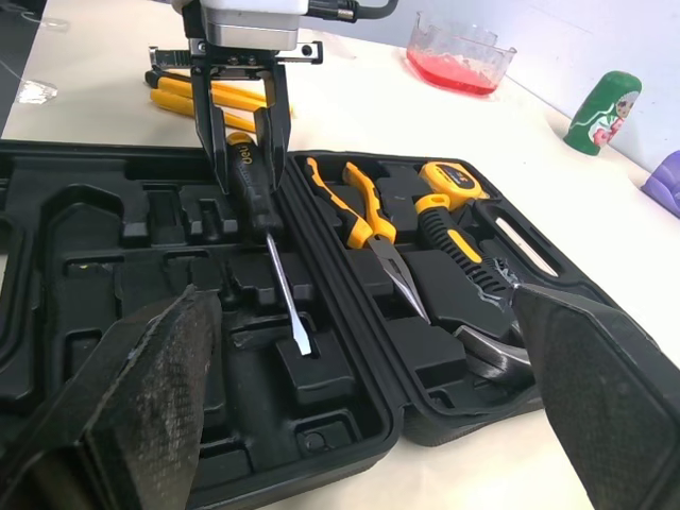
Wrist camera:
Give the depth of the spot at pixel (193, 367) relative to the camera. Measure in cm. Leave out the unit.
8.0
i need the depth for the spot at pixel (125, 261)
Measure in cm. Leave out the unit.
22.7
distance from camera to the spot at pixel (48, 123) (cm)? Leave out the unit.
31.9
What distance is the spot at pixel (267, 481) from the camera at (cm)? Leave out the unit.
14.3
Who's farther from the camera here, the spot at pixel (313, 255) or the spot at pixel (563, 336)?
spot at pixel (313, 255)
How far away does the spot at pixel (542, 292) sit from the point where this was shot (cm)? Leave out the unit.
8.7
Find the distance between the spot at pixel (542, 292) and the spot at pixel (563, 336). Measure in cm. Leave out the unit.
1.3
